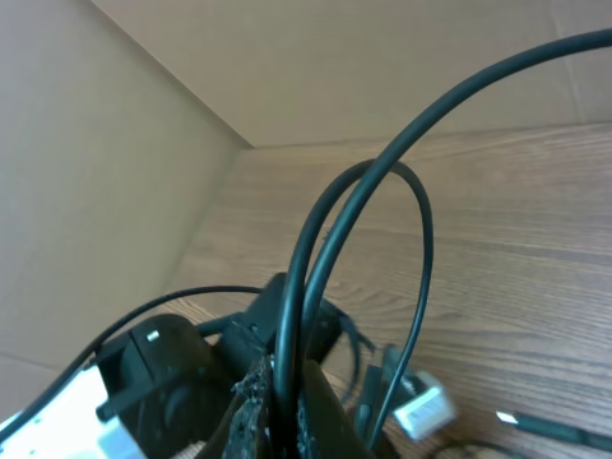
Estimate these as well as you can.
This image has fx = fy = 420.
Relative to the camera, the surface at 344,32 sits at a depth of 0.518 meters.
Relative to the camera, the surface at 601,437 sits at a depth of 0.348 meters.
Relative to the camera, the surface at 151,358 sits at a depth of 0.246 meters.
